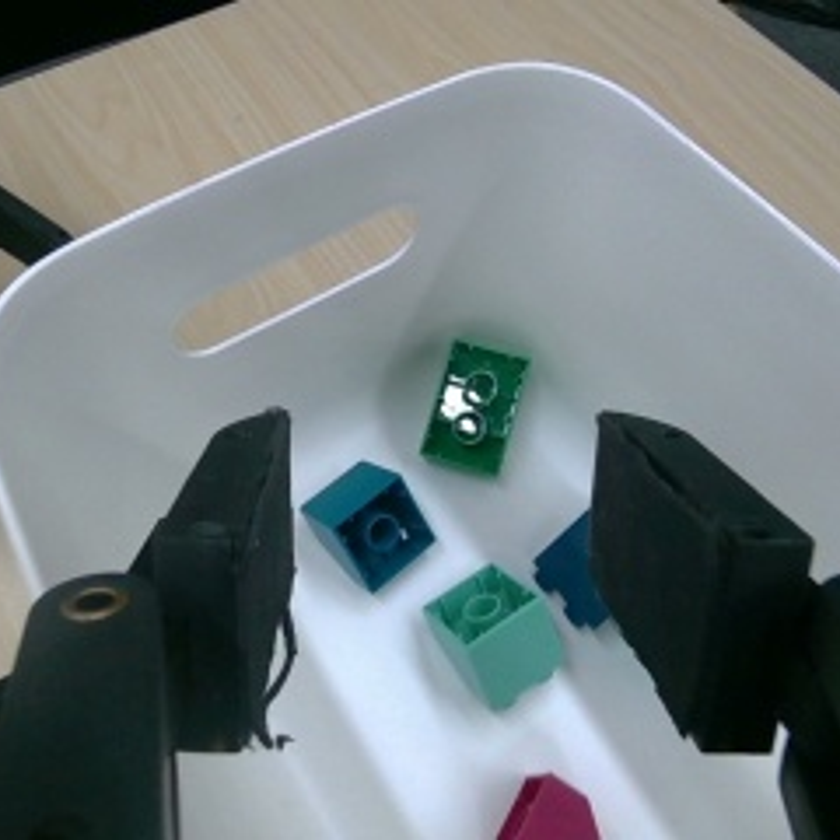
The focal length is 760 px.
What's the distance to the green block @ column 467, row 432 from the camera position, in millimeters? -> around 295 mm
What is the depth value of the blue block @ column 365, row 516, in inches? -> around 10.7 in
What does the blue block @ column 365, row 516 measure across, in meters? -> around 0.034 m
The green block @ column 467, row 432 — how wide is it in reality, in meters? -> around 0.030 m
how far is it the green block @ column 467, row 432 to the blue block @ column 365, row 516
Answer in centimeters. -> around 5.4 cm
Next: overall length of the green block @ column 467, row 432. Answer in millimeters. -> around 48 mm
